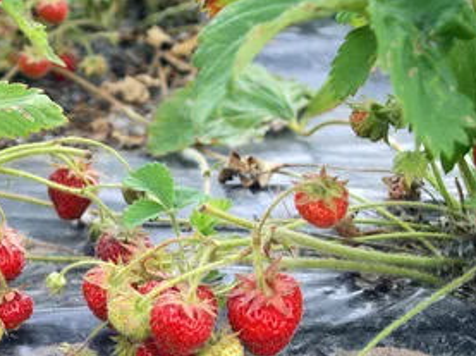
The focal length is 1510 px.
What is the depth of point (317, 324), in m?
0.732
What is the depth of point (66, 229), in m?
0.874
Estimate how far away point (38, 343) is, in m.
0.725
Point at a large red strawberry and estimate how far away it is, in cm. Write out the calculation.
Position in the image: (265, 312)
Edges: (255, 353), (275, 270)
Size in pixels = sqrt((275 - 255)^2 + (353 - 270)^2) = 85 px
True size: about 3.5 cm
Distance from the camera = focal length * true size / size in pixels = 1510 * 3.5 / 85 = 62.2 cm
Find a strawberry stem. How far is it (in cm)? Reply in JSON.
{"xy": [382, 336], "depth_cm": 63.9}
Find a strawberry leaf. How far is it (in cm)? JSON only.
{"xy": [0, 110], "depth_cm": 67.7}
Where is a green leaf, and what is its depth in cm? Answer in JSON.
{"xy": [425, 66], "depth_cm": 57.5}
